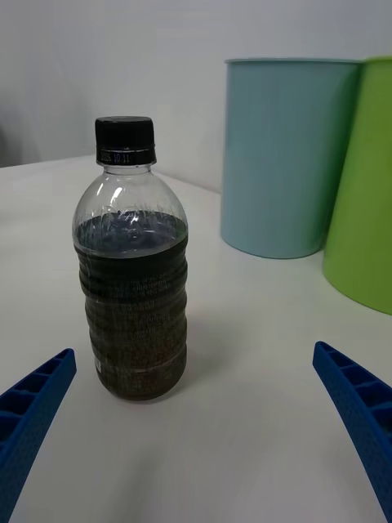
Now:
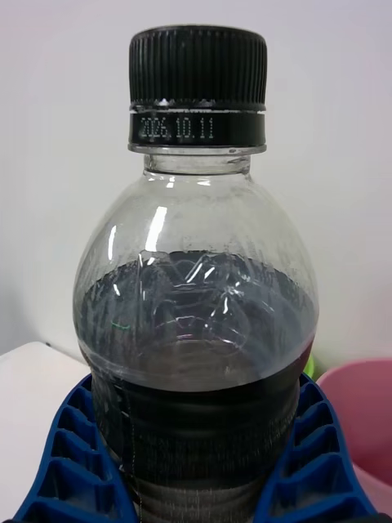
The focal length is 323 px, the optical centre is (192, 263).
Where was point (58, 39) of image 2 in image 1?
out of view
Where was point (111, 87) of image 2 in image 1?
out of view
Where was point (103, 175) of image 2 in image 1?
out of view
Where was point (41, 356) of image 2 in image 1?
hidden
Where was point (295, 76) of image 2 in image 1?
out of view
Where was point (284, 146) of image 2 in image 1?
out of view
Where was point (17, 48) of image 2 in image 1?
out of view
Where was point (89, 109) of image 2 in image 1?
out of view
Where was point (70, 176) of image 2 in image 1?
out of view
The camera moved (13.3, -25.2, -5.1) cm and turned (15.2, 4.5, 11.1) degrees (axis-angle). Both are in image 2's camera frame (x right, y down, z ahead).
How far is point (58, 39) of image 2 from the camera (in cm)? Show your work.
In image 1: out of view, so can't triangulate
Depth ≈ 52.1 cm
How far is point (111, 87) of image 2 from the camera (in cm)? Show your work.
In image 1: out of view, so can't triangulate
Depth ≈ 48.2 cm
